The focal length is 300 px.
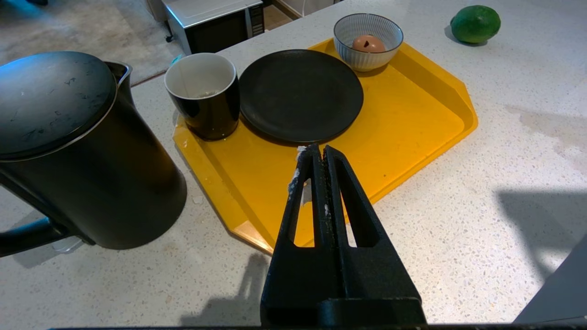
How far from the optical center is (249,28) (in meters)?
1.84

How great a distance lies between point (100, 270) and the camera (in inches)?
13.66

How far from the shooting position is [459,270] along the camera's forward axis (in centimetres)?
35.1

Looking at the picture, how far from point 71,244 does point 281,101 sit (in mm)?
340

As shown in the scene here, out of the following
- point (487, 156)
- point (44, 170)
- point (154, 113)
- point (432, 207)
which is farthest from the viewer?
point (154, 113)

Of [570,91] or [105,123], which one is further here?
[570,91]

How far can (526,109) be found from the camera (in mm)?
498

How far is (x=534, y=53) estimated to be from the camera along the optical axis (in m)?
0.58

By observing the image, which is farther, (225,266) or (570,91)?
(570,91)

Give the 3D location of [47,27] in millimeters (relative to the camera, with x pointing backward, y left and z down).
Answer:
(-2016, 1664, -942)

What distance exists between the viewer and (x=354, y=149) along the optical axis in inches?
17.54

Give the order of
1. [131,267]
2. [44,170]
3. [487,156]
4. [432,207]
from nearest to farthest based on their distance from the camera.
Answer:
[44,170] < [131,267] < [432,207] < [487,156]

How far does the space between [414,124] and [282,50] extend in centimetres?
25.8

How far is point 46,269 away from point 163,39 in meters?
1.98

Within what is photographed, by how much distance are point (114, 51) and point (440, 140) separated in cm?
210.1

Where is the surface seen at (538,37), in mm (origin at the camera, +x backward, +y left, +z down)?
(-611, -503, -265)

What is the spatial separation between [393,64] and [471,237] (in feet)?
1.08

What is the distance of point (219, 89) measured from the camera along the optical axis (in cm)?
43.2

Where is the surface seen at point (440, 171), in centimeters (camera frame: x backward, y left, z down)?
(-42.8, -20.9, 0.7)

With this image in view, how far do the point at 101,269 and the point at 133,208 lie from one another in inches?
3.99

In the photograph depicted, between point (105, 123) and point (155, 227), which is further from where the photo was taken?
point (155, 227)

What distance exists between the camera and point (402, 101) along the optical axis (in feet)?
1.64

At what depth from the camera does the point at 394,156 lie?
17.27 inches
